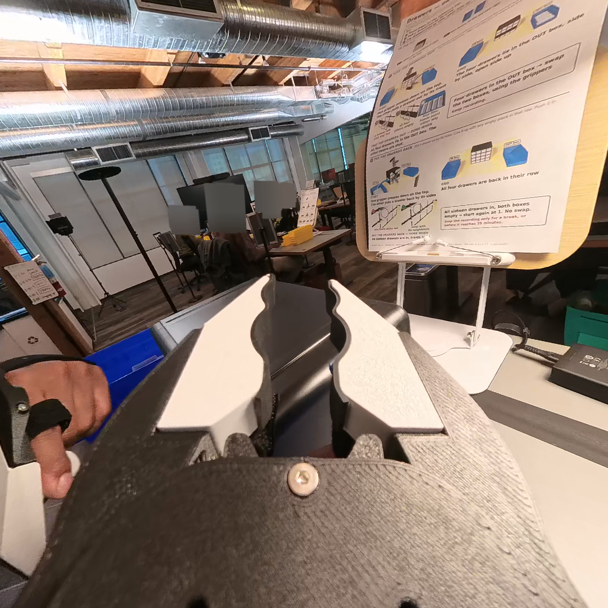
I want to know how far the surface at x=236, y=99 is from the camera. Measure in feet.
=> about 15.4ft
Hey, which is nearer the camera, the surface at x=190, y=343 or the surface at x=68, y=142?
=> the surface at x=190, y=343
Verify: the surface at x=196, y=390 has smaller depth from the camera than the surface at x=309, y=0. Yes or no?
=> yes
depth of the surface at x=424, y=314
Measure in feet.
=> about 6.6ft
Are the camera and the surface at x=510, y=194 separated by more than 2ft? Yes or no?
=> no
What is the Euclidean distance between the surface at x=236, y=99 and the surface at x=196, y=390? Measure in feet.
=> about 20.0ft
